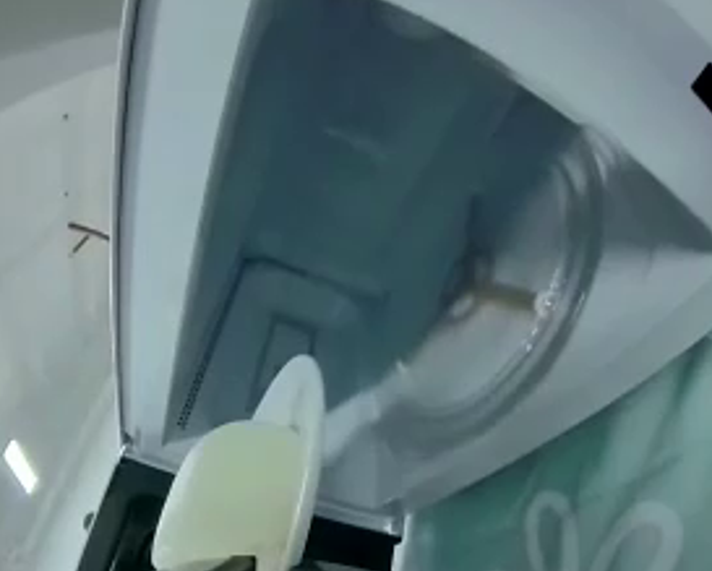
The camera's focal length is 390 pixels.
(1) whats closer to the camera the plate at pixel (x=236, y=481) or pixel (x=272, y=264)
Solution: The plate at pixel (x=236, y=481) is nearer the lens.
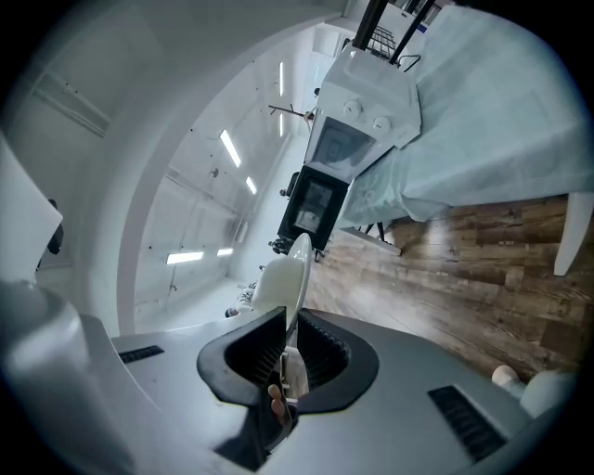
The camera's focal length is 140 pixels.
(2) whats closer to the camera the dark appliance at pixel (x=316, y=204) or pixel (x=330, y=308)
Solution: The dark appliance at pixel (x=316, y=204) is nearer the lens.
